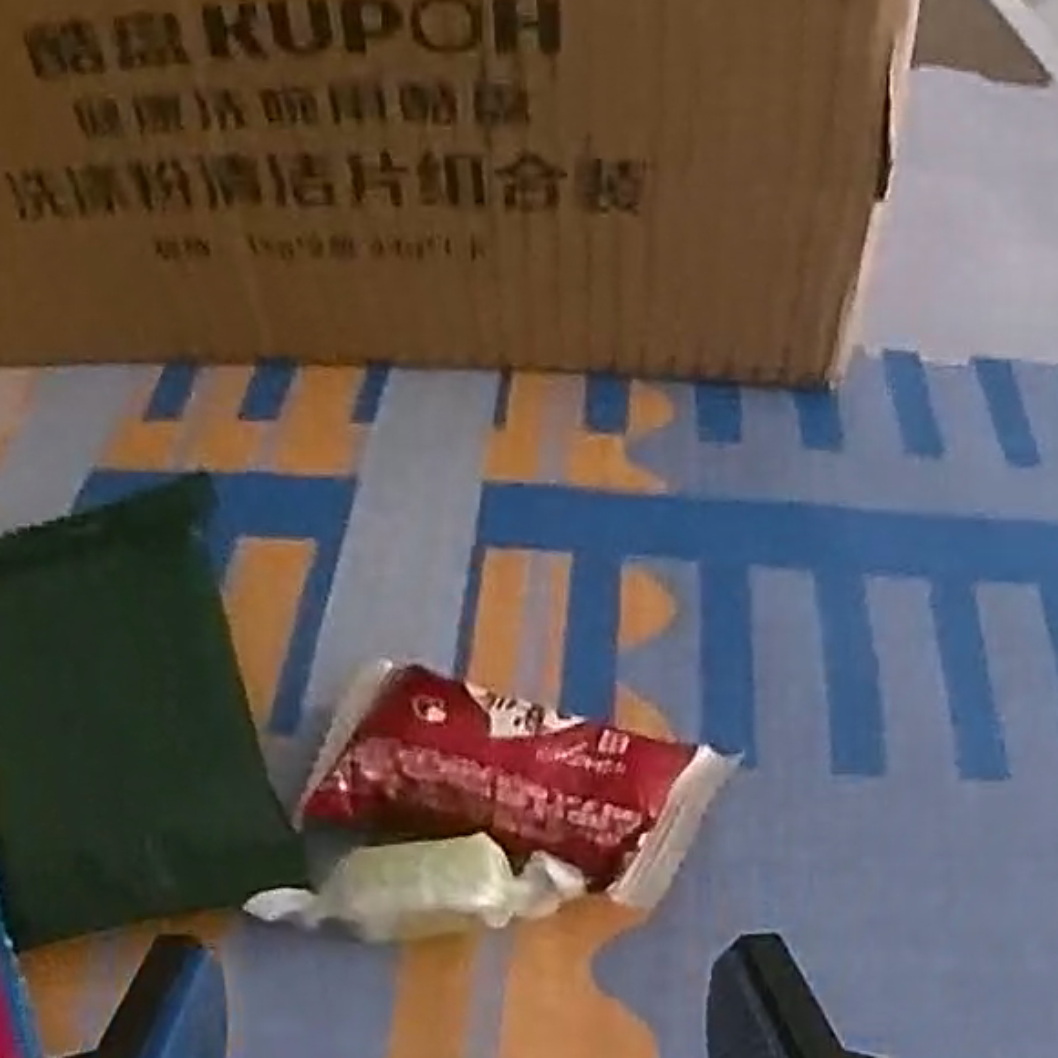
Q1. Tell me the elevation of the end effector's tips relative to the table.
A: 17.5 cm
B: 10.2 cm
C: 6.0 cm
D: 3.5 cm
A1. D

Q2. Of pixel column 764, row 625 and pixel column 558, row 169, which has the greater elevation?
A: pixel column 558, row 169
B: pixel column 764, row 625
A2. A

